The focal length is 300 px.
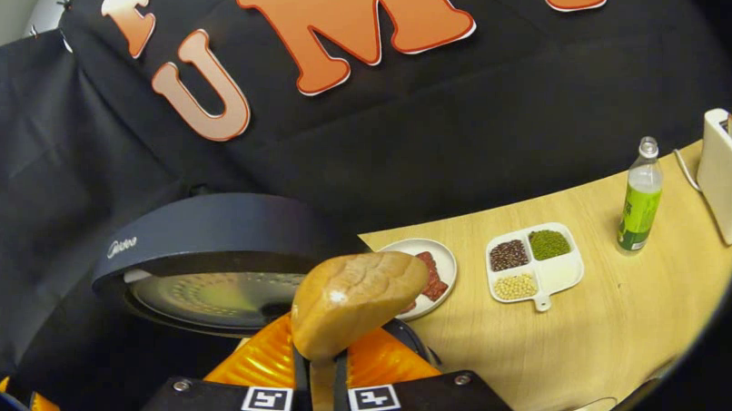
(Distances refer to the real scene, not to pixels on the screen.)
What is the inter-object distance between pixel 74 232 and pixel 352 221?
90.3 centimetres

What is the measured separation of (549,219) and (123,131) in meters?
1.123

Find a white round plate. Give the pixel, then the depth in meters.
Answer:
(436, 271), 0.533 meters

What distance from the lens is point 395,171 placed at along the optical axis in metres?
0.624

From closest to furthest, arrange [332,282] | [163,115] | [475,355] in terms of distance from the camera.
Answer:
[332,282], [475,355], [163,115]

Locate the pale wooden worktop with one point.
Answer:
[595,335]

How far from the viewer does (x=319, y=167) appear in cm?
64.0

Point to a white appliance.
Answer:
[722, 185]

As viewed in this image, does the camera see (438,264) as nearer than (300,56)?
No

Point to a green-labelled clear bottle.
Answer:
(640, 199)

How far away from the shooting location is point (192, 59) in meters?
0.478

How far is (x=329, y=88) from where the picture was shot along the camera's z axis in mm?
508

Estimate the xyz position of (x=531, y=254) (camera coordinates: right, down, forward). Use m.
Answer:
(0.295, 0.103, 0.450)

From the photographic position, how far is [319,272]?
0.306ft

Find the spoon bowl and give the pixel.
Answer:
(359, 298)

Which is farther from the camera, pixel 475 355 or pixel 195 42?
pixel 195 42

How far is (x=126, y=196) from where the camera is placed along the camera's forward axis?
2.322ft

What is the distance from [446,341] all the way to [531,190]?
41.9 cm

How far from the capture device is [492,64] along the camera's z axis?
1.438 feet

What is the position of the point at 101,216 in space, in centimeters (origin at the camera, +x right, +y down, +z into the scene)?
(-90.8, 7.4, 70.5)

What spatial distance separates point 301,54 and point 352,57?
3.83 inches

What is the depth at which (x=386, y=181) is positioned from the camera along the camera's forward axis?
64.3cm

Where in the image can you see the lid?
(213, 253)
